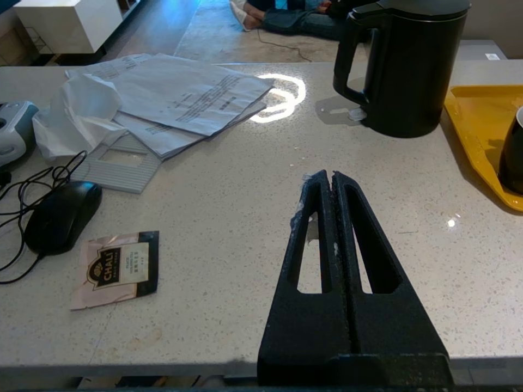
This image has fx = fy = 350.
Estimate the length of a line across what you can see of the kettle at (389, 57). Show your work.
Physical size ≈ 17.0 cm
Edge pixels: (339, 44), (450, 73)
Apparent size = sqrt((450 - 339)^2 + (73 - 44)^2) = 115 px
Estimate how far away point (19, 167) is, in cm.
53.0
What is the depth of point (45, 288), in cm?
39.6
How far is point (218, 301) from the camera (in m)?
0.383
